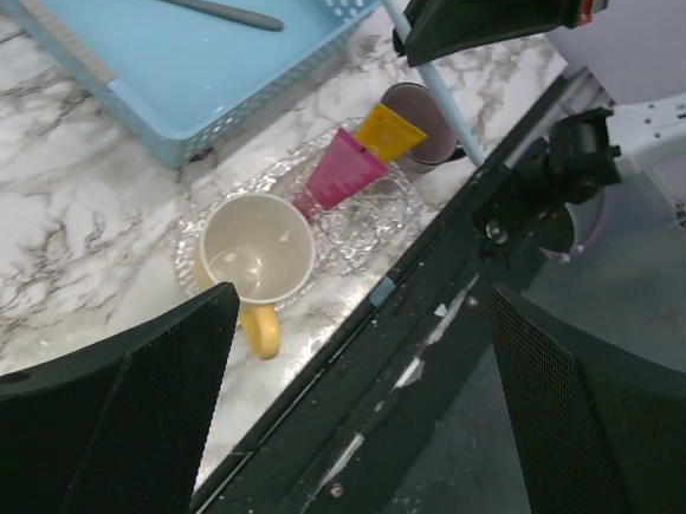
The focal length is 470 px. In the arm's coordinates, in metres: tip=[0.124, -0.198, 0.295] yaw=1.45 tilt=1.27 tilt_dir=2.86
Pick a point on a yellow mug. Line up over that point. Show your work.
Yellow mug: pixel (256, 245)
Going straight down, the gripper lands at: (219, 364)
Error right in the image ≈ 0.016 m
Error up in the image ≈ 0.100 m
Image right, in the arm's axes = (cos(yaw), sin(yaw)) = (cos(1.45), sin(1.45)) = (0.121, 0.993)
Image up, in the arm's axes = (-sin(yaw), cos(yaw)) = (-0.993, 0.121)
Move = error right × image right + error up × image up = 0.016 × (0.121, 0.993) + 0.100 × (-0.993, 0.121) = (-0.097, 0.028) m
New position = tip + move = (0.124, -0.198) + (-0.097, 0.028) = (0.027, -0.170) m
Distance to move = √((-0.097)² + 0.028²) = 0.101 m
Already lined up (within 0.02 m)? 0.101 ≥ 0.02, so no
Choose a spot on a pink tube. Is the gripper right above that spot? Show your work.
Pink tube: pixel (348, 168)
Going straight down, the gripper lands at: (219, 364)
Error right in the image ≈ 0.056 m
Error up in the image ≈ 0.133 m
Image right, in the arm's axes = (cos(yaw), sin(yaw)) = (cos(1.45), sin(1.45)) = (0.121, 0.993)
Image up, in the arm's axes = (-sin(yaw), cos(yaw)) = (-0.993, 0.121)
Move = error right × image right + error up × image up = 0.056 × (0.121, 0.993) + 0.133 × (-0.993, 0.121) = (-0.125, 0.072) m
New position = tip + move = (0.124, -0.198) + (-0.125, 0.072) = (-0.001, -0.126) m
Distance to move = √((-0.125)² + 0.072²) = 0.144 m
Lined up (within 0.02 m)? 0.144 ≥ 0.02, so no
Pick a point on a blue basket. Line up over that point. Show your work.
Blue basket: pixel (182, 76)
Going straight down, the gripper lands at: (219, 364)
Error right in the image ≈ -0.066 m
Error up in the image ≈ 0.264 m
Image right, in the arm's axes = (cos(yaw), sin(yaw)) = (cos(1.45), sin(1.45)) = (0.121, 0.993)
Image up, in the arm's axes = (-sin(yaw), cos(yaw)) = (-0.993, 0.121)
Move = error right × image right + error up × image up = -0.066 × (0.121, 0.993) + 0.264 × (-0.993, 0.121) = (-0.270, -0.034) m
New position = tip + move = (0.124, -0.198) + (-0.270, -0.034) = (-0.146, -0.232) m
Distance to move = √((-0.270)² + (-0.034)²) = 0.272 m
Already lined up (within 0.02 m)? 0.272 ≥ 0.02, so no
